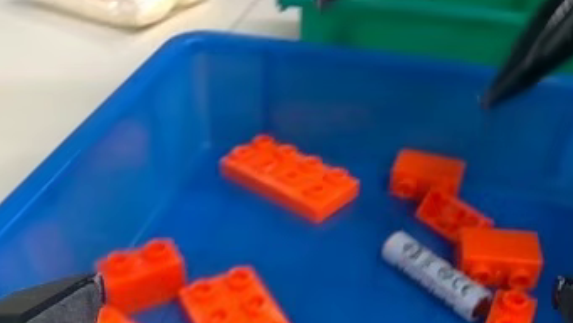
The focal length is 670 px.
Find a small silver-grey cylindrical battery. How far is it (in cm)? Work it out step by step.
Position in the image: (467, 298)
Edge pixels: (387, 242), (486, 311)
Size in the image = √((486 - 387)² + (311 - 242)²) = 121 px
True size ≈ 4.8 cm
Depth = focal length × true size / size in the image = 670 × 4.8 / 121 = 26.6 cm
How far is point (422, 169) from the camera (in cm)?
30.7
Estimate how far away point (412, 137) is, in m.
0.313
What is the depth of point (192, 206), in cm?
31.2
